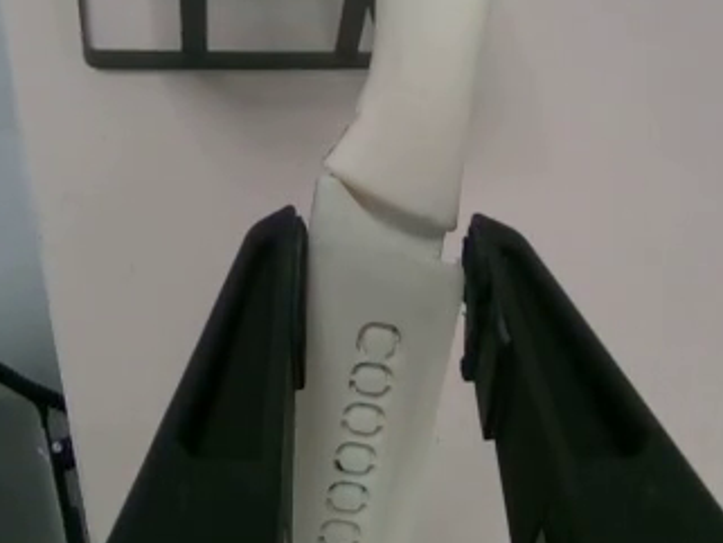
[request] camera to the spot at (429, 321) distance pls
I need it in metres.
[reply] 0.117 m
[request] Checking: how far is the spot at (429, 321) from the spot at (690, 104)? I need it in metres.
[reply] 0.294 m
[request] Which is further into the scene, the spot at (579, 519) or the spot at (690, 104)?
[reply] the spot at (690, 104)
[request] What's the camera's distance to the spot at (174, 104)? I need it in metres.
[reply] 0.308 m
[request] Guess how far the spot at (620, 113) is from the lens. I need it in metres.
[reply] 0.346 m
